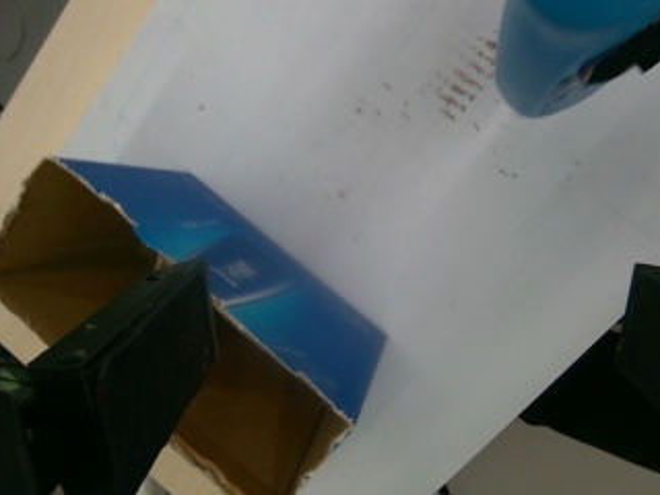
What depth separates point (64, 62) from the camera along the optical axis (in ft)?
1.499

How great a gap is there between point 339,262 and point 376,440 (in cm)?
17.8

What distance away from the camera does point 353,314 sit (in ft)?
1.329

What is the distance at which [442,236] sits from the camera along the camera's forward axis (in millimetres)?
395

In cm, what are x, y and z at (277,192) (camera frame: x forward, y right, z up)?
(42.4, -4.8, 5.1)

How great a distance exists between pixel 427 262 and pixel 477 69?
173 mm

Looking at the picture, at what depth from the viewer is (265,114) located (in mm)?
418

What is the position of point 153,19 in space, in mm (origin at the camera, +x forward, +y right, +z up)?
(431, -163, 212)

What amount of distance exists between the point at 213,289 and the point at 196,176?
19.1 centimetres

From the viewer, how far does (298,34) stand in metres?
0.402

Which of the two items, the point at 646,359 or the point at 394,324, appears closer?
the point at 646,359

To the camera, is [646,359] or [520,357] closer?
[646,359]

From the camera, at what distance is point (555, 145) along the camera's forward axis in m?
0.364

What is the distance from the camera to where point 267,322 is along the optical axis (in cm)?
29.2

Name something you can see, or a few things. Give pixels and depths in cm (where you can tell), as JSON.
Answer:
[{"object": "mat", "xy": [427, 225], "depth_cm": 39.7}, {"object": "bottle", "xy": [562, 52]}, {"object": "box", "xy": [242, 310], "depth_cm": 28.4}]

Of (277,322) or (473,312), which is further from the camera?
(473,312)

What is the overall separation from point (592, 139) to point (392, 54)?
18.5 centimetres

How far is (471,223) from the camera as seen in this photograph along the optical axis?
388 millimetres
